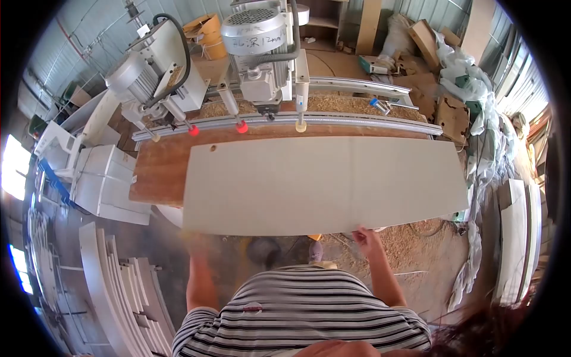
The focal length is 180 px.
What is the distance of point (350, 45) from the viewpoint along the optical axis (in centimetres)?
208.0

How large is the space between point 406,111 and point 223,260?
5.162 feet

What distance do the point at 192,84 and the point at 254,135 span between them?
391 mm

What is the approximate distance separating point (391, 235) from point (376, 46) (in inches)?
88.61

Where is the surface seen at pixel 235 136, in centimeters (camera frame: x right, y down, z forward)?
(-20.1, -18.3, 75.7)

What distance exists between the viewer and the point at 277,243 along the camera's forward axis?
138.3 cm

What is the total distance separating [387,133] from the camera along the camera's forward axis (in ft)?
2.314

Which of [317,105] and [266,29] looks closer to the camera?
[266,29]

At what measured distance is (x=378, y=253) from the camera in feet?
1.556

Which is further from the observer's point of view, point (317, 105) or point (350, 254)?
point (350, 254)

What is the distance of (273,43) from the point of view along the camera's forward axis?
31.8cm

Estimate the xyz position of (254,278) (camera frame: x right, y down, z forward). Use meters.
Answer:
(-0.053, 0.193, 0.314)

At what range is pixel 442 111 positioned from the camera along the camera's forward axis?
114.1cm

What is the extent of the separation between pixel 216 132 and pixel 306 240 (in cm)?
98.6

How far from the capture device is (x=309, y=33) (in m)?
1.889

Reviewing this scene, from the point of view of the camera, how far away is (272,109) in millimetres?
579

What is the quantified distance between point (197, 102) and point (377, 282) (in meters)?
1.007

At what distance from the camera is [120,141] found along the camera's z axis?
1628 mm

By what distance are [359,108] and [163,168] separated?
0.955m

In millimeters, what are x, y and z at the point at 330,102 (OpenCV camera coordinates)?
(217, -337, 741)

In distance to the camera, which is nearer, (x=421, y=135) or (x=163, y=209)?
(x=421, y=135)

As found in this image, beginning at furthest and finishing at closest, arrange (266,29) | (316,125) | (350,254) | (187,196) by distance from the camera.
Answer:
(350,254)
(316,125)
(187,196)
(266,29)

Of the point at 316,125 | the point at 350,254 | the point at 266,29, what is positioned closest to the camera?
the point at 266,29
